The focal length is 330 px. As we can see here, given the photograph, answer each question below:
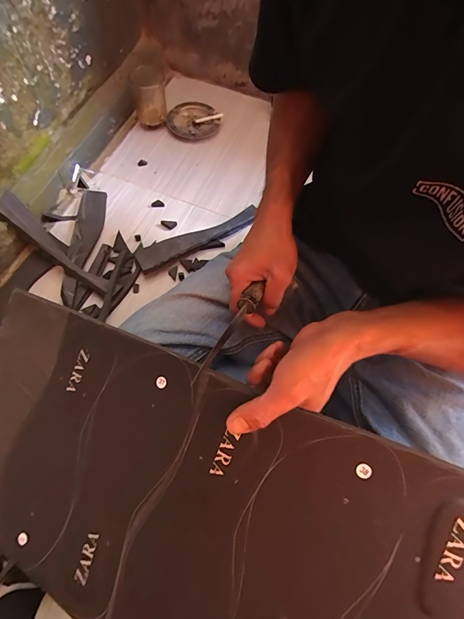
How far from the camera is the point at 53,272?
1.801 ft

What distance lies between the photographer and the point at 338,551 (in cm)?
24.2

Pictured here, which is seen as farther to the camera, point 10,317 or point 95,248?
point 95,248

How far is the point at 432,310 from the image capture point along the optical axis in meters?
0.285

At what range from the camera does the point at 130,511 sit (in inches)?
11.55

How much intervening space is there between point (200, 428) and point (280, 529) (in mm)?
99

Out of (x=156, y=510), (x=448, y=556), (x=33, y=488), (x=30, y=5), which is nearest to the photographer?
(x=448, y=556)

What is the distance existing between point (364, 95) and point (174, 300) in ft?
0.962

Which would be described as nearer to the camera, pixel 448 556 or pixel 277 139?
pixel 448 556

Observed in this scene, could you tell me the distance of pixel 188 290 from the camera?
408 millimetres

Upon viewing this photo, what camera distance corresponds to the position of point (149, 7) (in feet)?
2.304

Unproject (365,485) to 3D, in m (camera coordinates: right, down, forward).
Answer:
(0.098, 0.130, 0.241)

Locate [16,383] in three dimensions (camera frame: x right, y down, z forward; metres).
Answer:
(-0.238, 0.081, 0.360)

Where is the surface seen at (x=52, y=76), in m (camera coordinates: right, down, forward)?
(-0.312, -0.404, 0.566)

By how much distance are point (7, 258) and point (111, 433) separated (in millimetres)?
404

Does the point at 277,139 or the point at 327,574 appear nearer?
the point at 327,574

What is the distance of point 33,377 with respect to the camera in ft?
1.161

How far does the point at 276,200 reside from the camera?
0.352 m

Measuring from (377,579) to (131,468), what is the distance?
8.40 inches

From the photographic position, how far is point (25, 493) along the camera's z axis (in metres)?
0.336

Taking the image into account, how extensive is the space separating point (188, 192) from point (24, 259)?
0.323 meters

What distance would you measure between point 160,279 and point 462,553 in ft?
1.647

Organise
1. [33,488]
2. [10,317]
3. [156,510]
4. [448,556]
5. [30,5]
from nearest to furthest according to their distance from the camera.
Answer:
1. [448,556]
2. [156,510]
3. [33,488]
4. [10,317]
5. [30,5]
